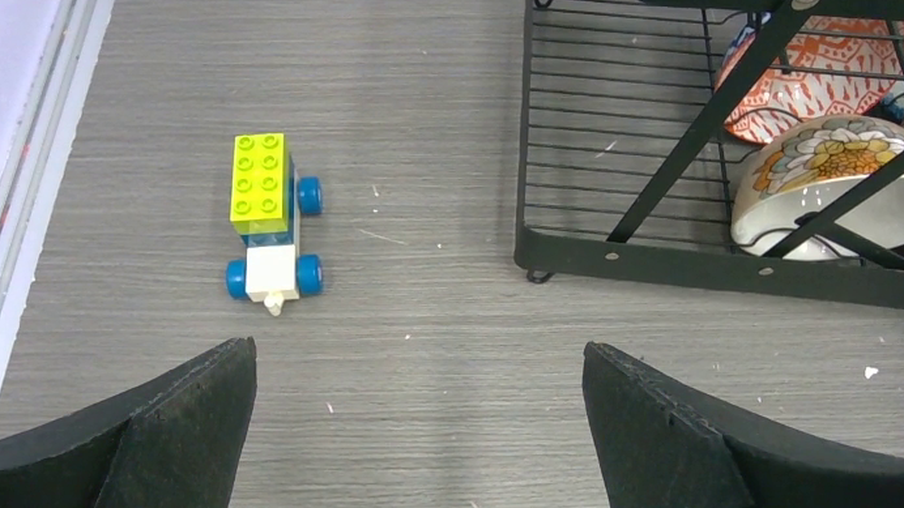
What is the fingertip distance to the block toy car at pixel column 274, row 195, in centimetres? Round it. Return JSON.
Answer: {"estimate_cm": 24}
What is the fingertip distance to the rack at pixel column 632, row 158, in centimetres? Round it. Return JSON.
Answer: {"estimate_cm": 36}
